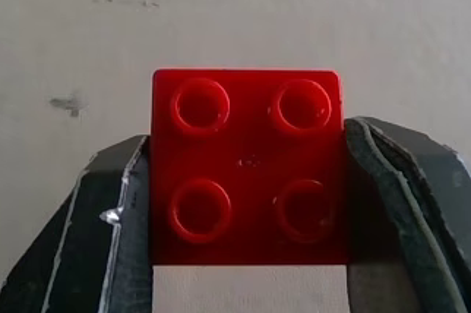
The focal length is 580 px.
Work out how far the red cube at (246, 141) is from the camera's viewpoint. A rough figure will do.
9 cm.
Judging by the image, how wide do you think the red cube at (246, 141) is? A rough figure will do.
3 cm.
